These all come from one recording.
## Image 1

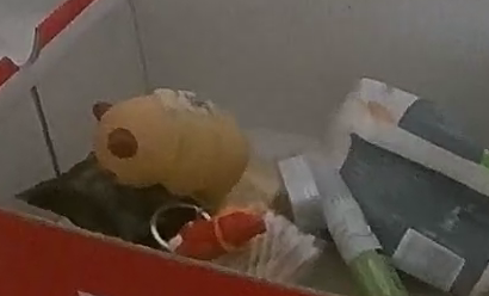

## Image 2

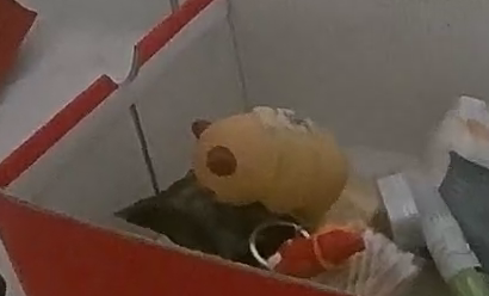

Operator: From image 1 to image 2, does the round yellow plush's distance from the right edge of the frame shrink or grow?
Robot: Shrink.
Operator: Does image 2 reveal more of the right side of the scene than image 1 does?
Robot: No.
